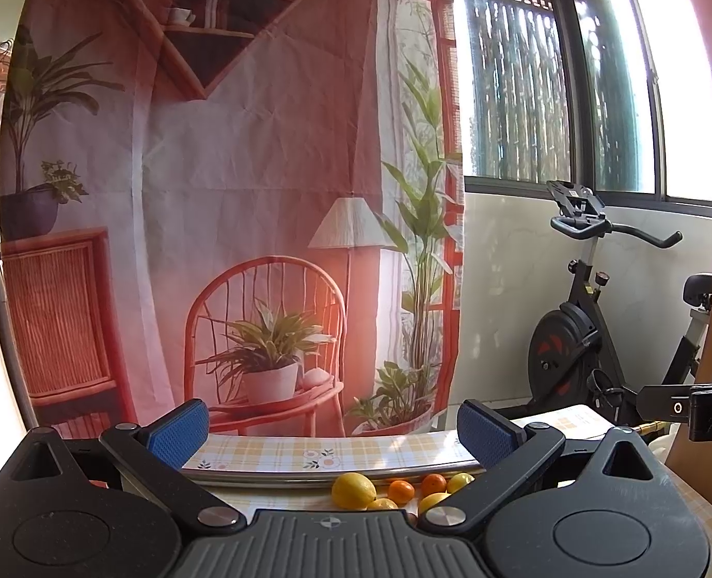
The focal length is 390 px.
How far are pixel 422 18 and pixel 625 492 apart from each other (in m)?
1.309

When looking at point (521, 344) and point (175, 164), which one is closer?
point (175, 164)

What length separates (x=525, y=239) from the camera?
1.625m

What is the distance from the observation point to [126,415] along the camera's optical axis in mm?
633

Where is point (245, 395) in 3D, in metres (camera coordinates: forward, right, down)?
(0.810, -0.244, 0.234)

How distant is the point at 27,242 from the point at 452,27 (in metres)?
1.358

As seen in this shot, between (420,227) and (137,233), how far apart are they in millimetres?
749

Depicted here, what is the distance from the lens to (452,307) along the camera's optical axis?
4.090 ft

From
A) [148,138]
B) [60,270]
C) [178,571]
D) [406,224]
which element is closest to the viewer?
[178,571]

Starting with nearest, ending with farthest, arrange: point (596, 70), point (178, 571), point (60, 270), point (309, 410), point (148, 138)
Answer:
point (178, 571) → point (60, 270) → point (148, 138) → point (309, 410) → point (596, 70)

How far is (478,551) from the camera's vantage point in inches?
2.03

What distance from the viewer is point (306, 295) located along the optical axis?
870 millimetres

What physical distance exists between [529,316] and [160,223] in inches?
62.59

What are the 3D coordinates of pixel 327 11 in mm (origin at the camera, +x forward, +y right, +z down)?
(768, -58, -685)

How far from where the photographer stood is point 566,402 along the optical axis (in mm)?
1302

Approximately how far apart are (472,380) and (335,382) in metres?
0.967

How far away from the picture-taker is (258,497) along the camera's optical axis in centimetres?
50.4

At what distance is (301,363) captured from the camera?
891mm

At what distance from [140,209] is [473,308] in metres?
1.405

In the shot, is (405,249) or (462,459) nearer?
(462,459)

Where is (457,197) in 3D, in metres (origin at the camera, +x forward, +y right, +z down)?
(1.180, 0.323, -0.291)

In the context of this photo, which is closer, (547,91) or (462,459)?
(462,459)

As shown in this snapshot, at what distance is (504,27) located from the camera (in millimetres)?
1568
